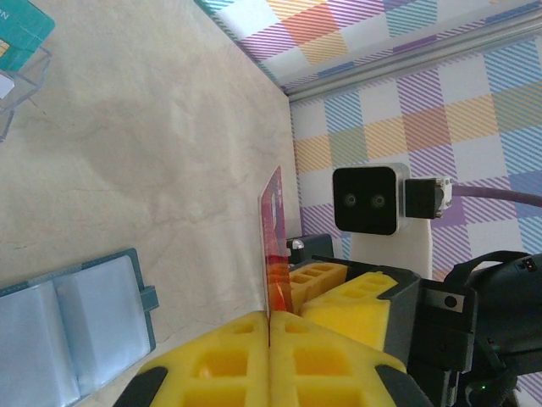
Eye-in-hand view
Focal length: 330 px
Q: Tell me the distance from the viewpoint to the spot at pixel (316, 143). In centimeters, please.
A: Close to 85 cm.
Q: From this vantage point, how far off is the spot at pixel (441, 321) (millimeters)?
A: 173 mm from the camera.
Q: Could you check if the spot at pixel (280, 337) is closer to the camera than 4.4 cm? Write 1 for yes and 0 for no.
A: 0
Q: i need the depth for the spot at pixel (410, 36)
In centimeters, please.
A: 69 cm, roughly.
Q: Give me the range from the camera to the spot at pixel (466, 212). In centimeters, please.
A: 68 cm from the camera.
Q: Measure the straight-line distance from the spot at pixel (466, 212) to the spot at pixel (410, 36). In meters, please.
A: Just about 0.39 m.
